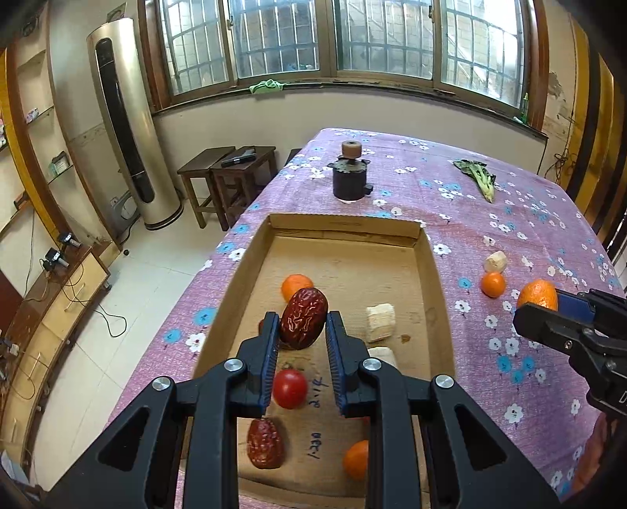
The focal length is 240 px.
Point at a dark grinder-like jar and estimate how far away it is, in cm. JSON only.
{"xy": [350, 176], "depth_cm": 36.6}
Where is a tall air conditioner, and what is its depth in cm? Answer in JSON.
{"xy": [129, 125], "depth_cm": 113.4}
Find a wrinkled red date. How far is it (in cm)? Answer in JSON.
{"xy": [302, 323], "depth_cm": 11.1}
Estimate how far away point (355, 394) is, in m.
0.069
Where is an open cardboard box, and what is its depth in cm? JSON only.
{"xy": [345, 229], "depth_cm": 30.6}
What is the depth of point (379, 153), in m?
0.537
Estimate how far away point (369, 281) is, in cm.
26.6
